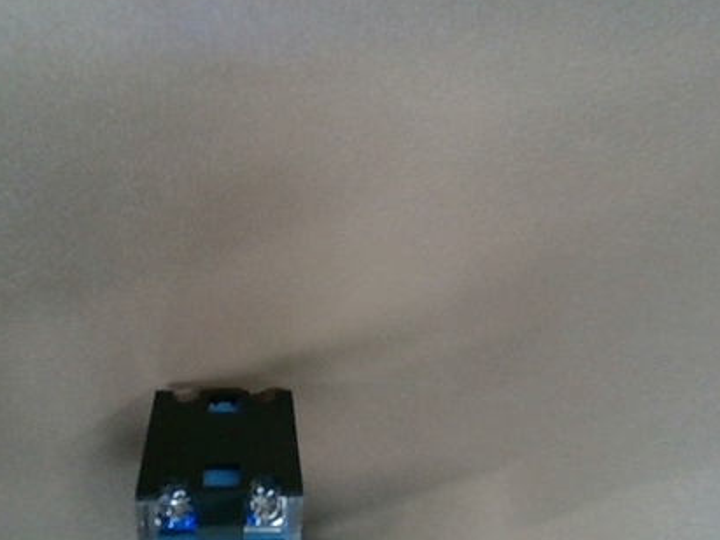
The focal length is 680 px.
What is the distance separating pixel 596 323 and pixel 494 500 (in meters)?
0.053

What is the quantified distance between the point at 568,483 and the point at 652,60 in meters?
0.102

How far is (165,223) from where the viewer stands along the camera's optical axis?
0.127 metres

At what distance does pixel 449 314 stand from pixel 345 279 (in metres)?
0.024

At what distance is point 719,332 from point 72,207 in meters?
0.143

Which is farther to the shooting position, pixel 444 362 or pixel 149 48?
pixel 444 362

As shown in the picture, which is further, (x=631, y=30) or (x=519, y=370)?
(x=519, y=370)

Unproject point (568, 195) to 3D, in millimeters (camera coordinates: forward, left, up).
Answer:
(138, -41, 15)

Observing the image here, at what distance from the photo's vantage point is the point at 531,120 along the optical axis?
0.131 metres

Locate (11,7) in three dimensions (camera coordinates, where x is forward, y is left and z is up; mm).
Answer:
(109, 55, 42)

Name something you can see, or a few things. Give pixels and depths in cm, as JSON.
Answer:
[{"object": "green-capped button", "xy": [221, 483], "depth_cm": 11.8}]

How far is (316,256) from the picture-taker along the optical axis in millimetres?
135

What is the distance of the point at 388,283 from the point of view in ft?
0.459

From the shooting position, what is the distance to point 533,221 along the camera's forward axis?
0.457ft

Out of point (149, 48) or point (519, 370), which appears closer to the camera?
point (149, 48)

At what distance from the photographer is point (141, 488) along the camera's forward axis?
115mm

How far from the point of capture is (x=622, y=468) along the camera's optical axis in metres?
0.172

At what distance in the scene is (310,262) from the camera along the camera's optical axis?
13.5cm
